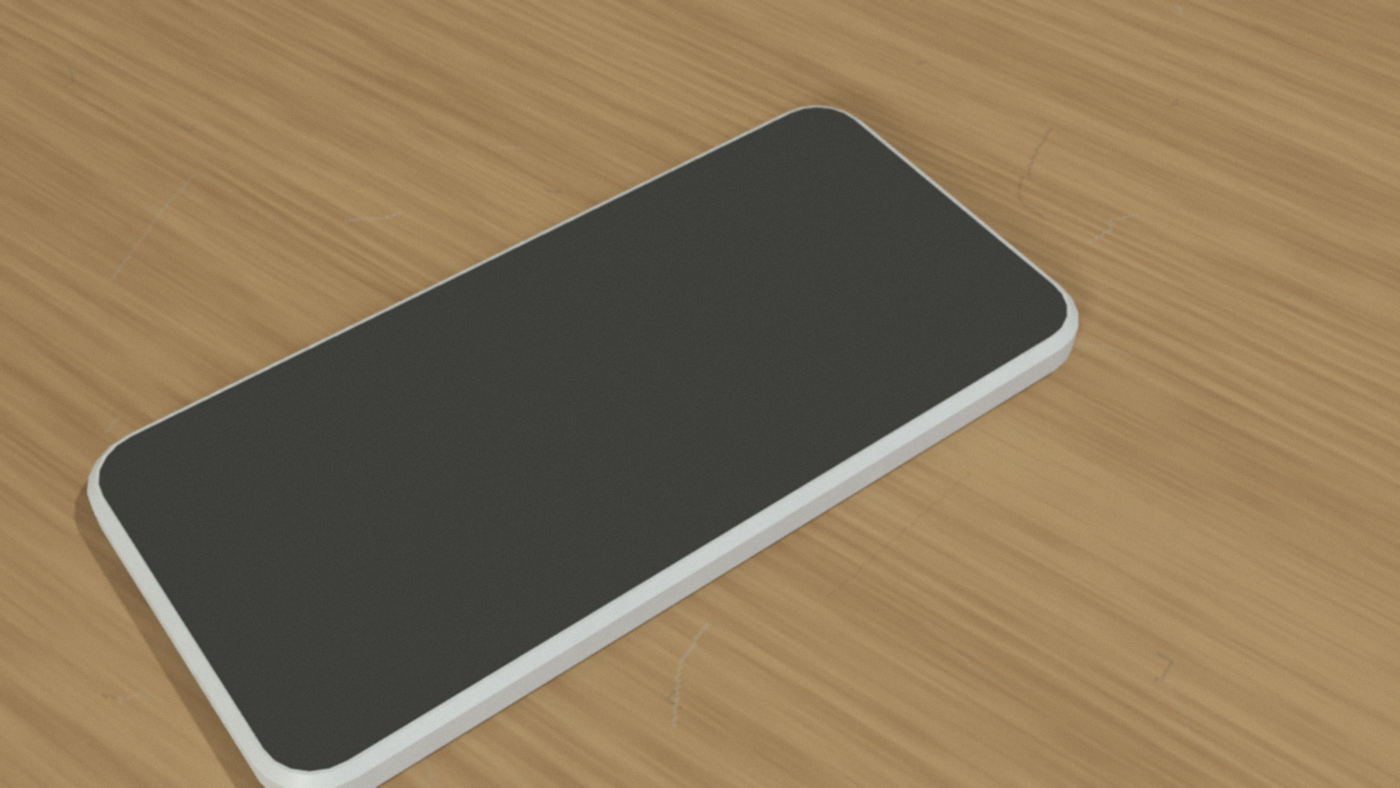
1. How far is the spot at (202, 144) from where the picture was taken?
~0.313 m
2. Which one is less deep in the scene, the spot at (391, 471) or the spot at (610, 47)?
the spot at (391, 471)
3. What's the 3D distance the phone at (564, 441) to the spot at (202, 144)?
~0.105 m
